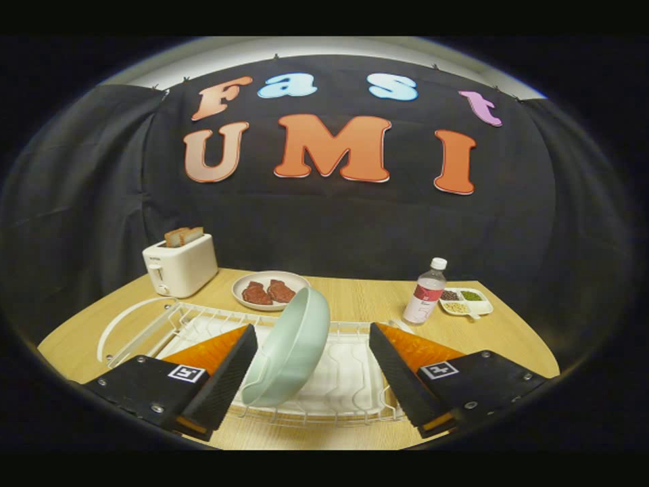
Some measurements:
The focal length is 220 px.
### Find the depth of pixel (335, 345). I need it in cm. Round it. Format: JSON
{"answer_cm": 36}

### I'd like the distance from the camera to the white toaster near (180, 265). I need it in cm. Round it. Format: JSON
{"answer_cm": 44}

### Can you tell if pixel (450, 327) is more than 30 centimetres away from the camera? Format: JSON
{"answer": true}

